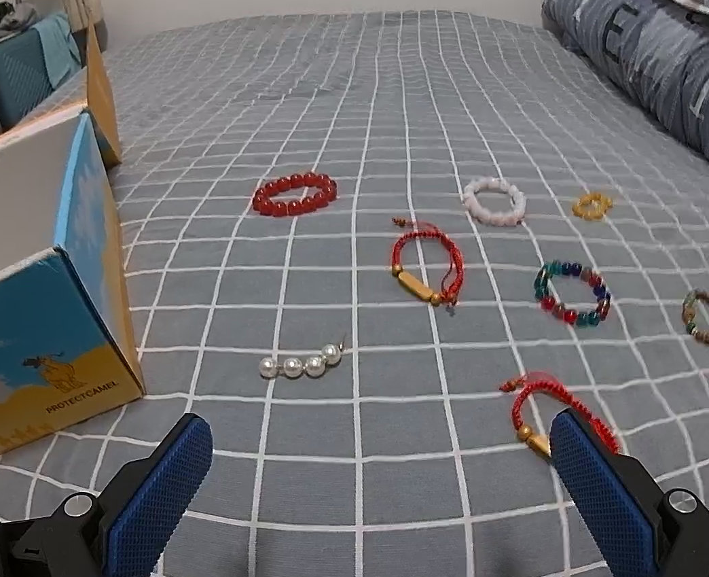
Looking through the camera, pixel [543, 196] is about 386 mm away.
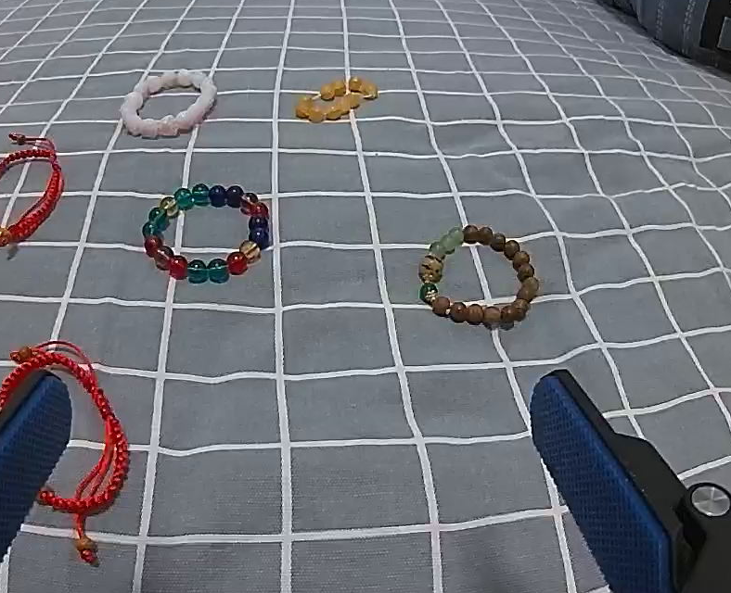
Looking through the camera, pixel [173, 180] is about 295 mm away.
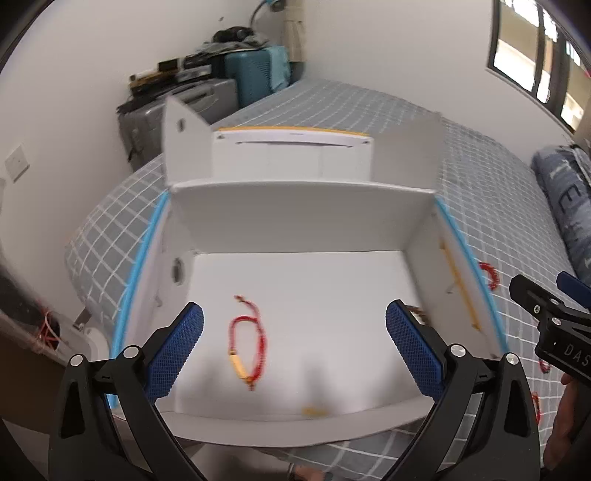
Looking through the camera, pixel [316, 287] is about 293 mm away.
